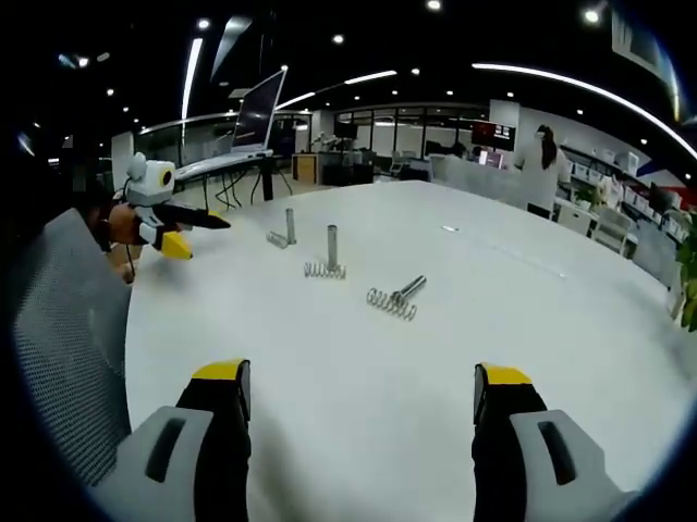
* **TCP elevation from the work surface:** 3.7 cm
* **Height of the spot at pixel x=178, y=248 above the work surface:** 5.9 cm
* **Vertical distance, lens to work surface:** 15.2 cm
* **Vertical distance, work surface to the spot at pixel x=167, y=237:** 7.4 cm
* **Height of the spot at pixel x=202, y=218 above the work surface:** 5.7 cm
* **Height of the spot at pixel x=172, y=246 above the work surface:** 6.3 cm
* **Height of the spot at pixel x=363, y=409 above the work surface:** 0.0 cm
